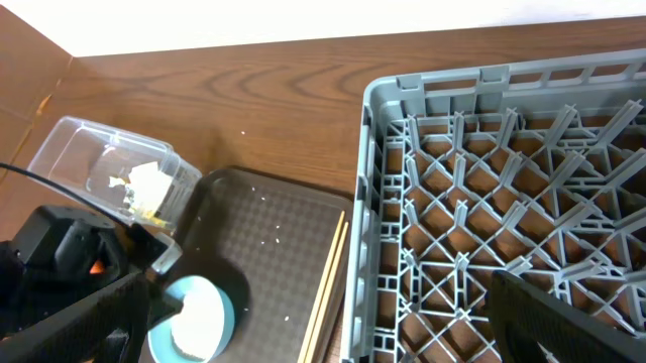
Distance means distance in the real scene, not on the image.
how far apart pixel [353, 34] and pixel [388, 51]
Reply in plain English.
Answer: roughly 3.1 inches
Tell me the distance from the camera to pixel [402, 37]. Reply in plain English.
Answer: Estimated at 21.8 inches.
Can you tell if pixel [214, 29] is more than 50 inches away from the camera? Reply YES or NO.
Answer: NO
Range to pixel [64, 159]? Reply in plain English.
Answer: Approximately 25.3 inches.
Say how far pixel [451, 63] is from pixel [64, 159]. Reply in plain English.
Answer: Roughly 29.1 inches in a straight line.
what's the real distance pixel [145, 157] to pixel [402, 37]
Reply in plain English.
Answer: Around 20.8 inches.
What's the depth to pixel [451, 63]? Reply in plain English.
Answer: Pixel [451, 63] sits about 19.9 inches away.
